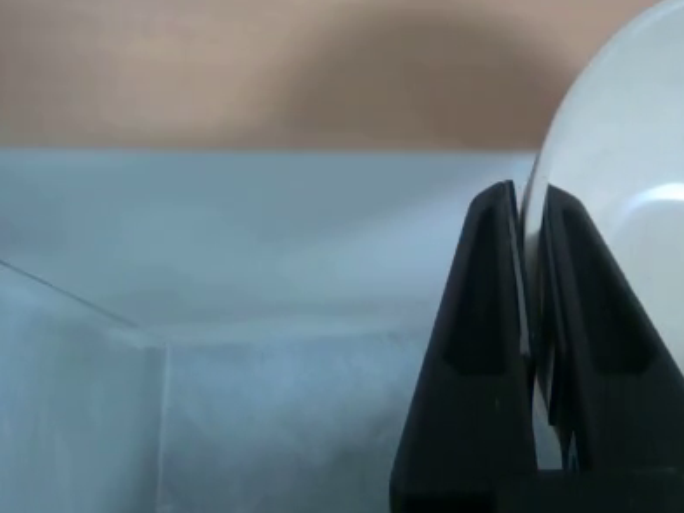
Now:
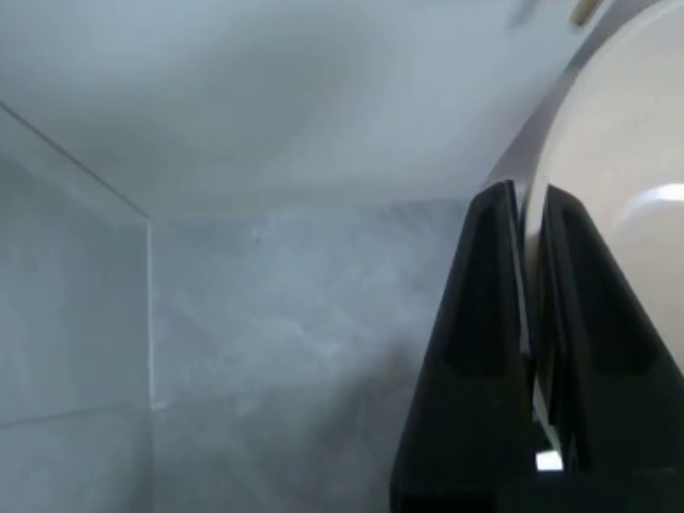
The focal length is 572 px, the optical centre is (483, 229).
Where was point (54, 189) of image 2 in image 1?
[105, 341]
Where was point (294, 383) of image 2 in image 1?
[287, 489]
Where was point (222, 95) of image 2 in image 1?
[252, 300]
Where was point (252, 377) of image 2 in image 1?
[250, 483]
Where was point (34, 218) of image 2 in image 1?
[86, 368]
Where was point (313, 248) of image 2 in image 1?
[312, 364]
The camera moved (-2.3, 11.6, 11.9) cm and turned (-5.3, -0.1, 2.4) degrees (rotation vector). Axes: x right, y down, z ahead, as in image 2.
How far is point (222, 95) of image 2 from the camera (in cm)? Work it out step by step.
Match in image 1: (252, 300)
Lens distortion: small
Without the rotation = (252, 300) rotated by (5.3, 0.1, -2.4) degrees = (257, 256)
Disparity in y = 256 − 95 = 161 px
Pixels from centre = 256 − 229 = 27 px
Depth = (focal length × move down − pixels from centre × move ahead) ÷ disparity = (572 × 11.6 − 27 × 11.9) ÷ 161 = (6635.2 − 321.3) ÷ 161 = 6313.9 ÷ 161 = 39.2 cm
